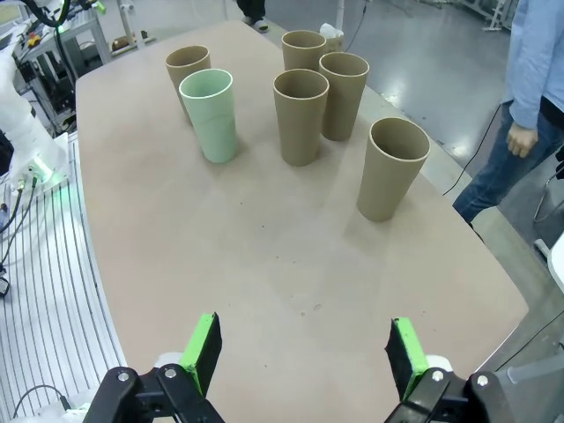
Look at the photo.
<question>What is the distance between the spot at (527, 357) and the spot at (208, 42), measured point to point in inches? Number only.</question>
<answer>78.5</answer>
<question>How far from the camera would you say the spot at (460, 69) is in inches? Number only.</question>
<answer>97.6</answer>
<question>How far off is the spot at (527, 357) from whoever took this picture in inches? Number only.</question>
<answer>46.0</answer>
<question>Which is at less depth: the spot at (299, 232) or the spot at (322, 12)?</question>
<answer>spot at (299, 232)</answer>
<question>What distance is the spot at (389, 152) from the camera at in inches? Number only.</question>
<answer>18.1</answer>
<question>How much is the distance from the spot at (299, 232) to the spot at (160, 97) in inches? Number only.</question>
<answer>20.4</answer>
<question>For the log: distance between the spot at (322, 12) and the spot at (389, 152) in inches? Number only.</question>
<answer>136.9</answer>
